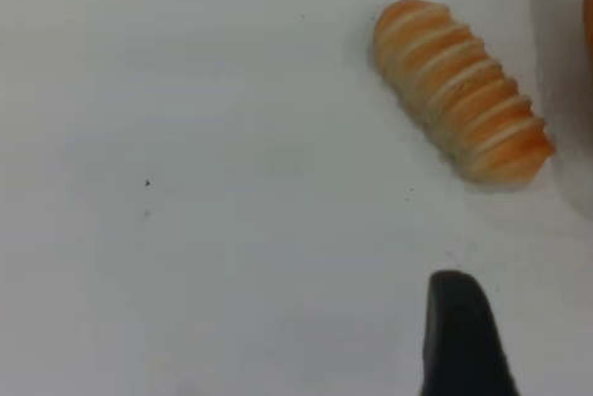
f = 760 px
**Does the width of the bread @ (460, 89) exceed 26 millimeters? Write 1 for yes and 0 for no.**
1

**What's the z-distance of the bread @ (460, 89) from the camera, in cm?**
47.2 centimeters

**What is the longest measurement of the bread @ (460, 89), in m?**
0.147 meters

